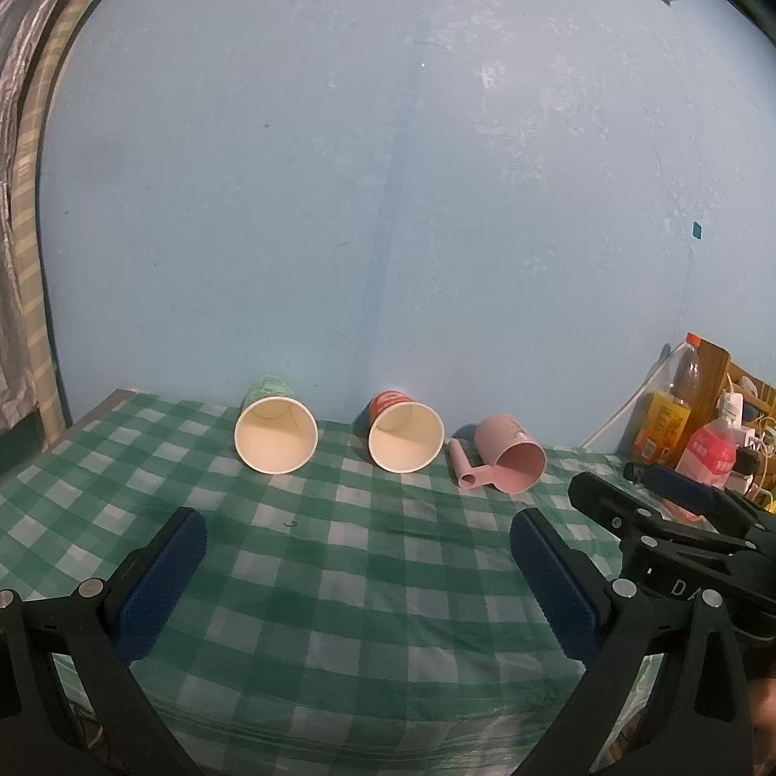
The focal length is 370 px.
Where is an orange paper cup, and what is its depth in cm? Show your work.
Location: (406, 434)
Edges: (405, 473), (407, 396)
Size in pixels = sqrt((407 - 405)^2 + (473 - 396)^2) = 77 px
Physical size: about 9.3 cm
Depth = focal length * physical size / size in pixels = 370 * 9.3 / 77 = 44.7 cm
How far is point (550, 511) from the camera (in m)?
0.39
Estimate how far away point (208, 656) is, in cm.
17.9
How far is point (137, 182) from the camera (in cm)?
36.7
